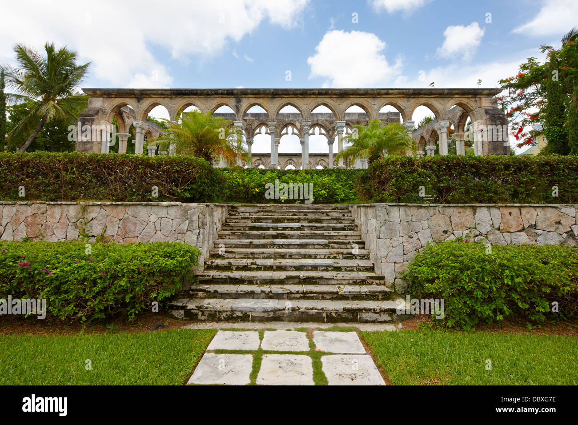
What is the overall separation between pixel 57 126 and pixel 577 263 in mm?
30809

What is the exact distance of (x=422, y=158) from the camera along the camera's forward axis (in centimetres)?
536

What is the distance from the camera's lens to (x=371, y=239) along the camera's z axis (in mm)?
5203

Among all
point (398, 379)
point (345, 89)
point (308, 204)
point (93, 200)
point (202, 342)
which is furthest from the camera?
point (345, 89)

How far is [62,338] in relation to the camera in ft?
10.8

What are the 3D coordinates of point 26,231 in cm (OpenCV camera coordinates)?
(-517, 37, 519)

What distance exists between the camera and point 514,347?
305 centimetres

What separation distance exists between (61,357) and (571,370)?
5214mm

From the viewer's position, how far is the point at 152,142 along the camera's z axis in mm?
11750

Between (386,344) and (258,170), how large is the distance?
925 cm

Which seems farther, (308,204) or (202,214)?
(308,204)

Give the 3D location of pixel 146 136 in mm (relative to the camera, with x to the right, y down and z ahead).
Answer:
(-13731, -7325, 25328)

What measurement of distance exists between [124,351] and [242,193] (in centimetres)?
659

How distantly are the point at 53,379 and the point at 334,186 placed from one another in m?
8.20

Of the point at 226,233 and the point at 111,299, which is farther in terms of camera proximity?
the point at 226,233

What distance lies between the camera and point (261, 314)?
12.9ft

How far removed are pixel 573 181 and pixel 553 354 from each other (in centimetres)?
420

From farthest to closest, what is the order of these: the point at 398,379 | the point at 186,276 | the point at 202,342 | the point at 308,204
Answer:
the point at 308,204 > the point at 186,276 > the point at 202,342 > the point at 398,379

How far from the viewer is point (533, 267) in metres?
3.59

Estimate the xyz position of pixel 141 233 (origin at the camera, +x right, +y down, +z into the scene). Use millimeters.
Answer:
(-2823, 405, 5051)

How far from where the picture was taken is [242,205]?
7695 mm

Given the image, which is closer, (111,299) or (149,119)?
(111,299)

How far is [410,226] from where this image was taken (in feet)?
16.0
